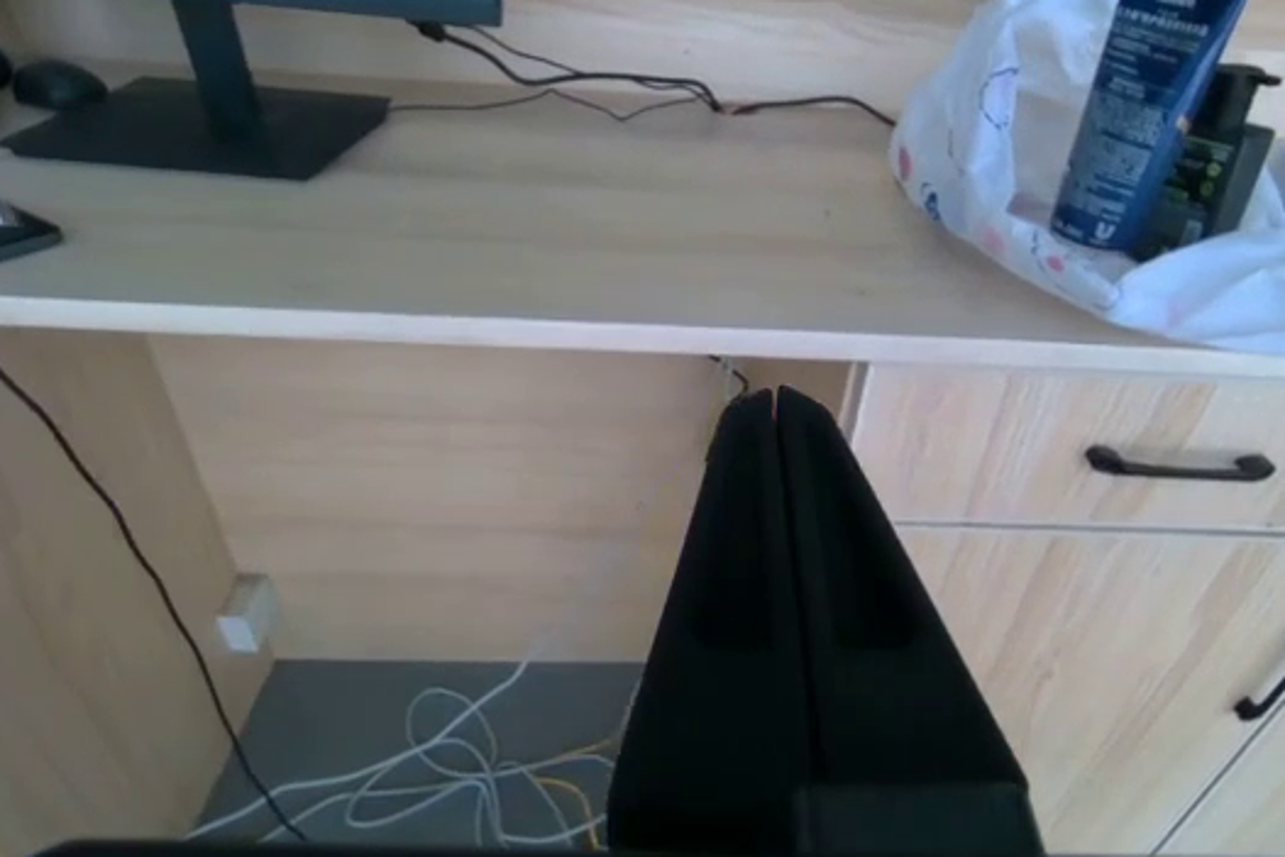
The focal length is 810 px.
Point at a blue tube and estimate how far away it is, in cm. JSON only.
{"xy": [1127, 142], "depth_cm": 49.7}
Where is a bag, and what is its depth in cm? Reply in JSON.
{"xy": [1242, 294], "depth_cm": 45.8}
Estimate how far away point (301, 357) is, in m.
0.98
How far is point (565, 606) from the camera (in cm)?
130.0
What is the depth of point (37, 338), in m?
0.79
